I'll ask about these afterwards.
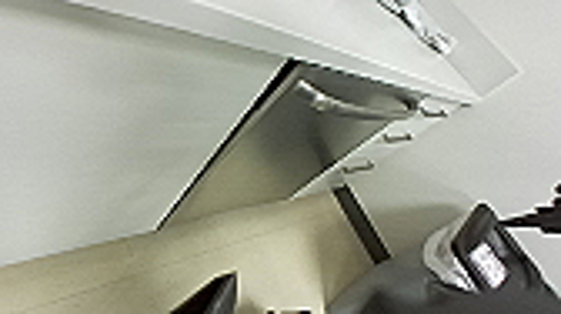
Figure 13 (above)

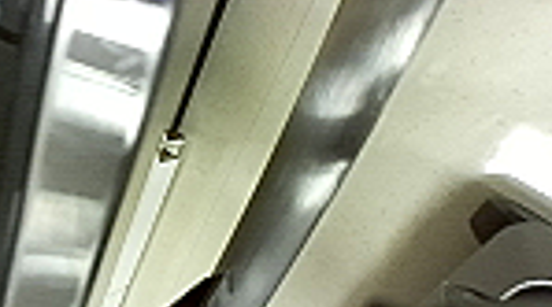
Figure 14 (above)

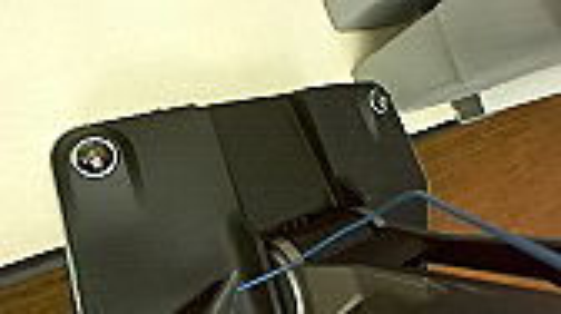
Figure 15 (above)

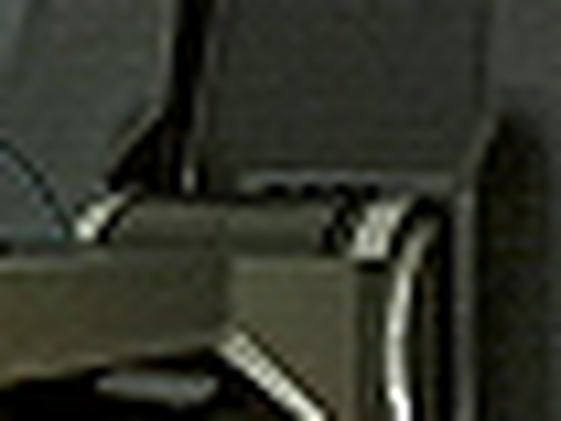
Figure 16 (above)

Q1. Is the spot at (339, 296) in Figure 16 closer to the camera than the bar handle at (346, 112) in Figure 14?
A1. no

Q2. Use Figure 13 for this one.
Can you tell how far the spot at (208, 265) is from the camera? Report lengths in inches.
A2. 43.9 inches

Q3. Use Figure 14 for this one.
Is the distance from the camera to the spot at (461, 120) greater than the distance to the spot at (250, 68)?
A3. no

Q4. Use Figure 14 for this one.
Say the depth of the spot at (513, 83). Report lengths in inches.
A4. 22.7 inches

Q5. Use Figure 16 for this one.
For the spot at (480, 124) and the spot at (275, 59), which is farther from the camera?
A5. the spot at (275, 59)

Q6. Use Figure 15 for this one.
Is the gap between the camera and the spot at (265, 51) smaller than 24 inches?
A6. no

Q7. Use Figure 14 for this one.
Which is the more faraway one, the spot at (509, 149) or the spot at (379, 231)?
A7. the spot at (379, 231)

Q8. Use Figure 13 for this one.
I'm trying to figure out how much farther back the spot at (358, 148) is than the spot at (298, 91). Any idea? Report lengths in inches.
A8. 23.4 inches

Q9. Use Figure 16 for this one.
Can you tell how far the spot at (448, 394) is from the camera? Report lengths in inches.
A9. 17.3 inches

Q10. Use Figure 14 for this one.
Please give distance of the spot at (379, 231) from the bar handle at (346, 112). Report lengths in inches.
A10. 18.5 inches

